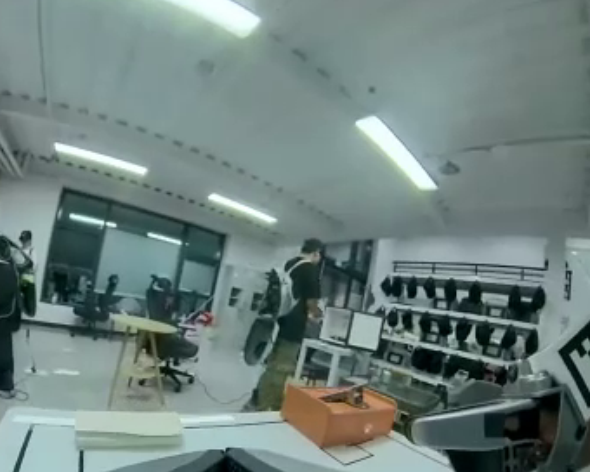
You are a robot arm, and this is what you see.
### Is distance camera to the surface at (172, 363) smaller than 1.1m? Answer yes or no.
no

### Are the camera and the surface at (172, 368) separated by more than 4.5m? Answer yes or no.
no

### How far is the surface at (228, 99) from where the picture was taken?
2.55m

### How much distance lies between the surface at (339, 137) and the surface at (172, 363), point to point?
3.12m

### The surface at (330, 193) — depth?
4.19m

